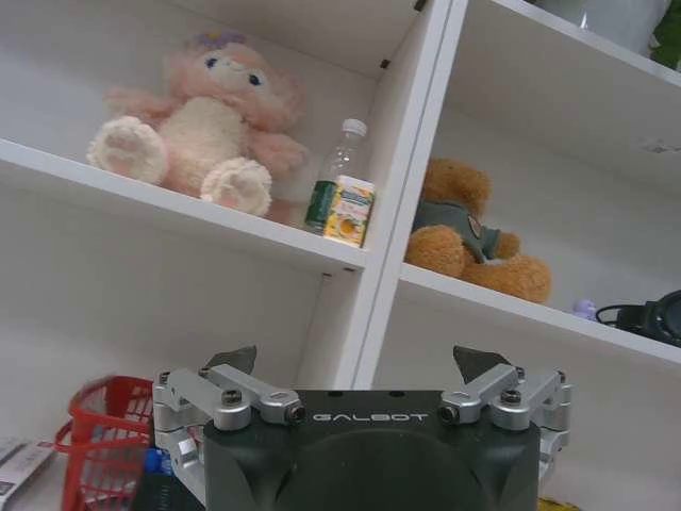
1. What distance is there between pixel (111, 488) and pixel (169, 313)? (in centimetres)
24.2 cm
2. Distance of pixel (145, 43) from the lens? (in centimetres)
62.5 cm
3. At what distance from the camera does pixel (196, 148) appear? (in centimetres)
48.7 cm
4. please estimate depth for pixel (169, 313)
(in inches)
24.0 in
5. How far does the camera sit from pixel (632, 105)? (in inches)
23.2 in
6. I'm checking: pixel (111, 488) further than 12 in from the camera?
yes
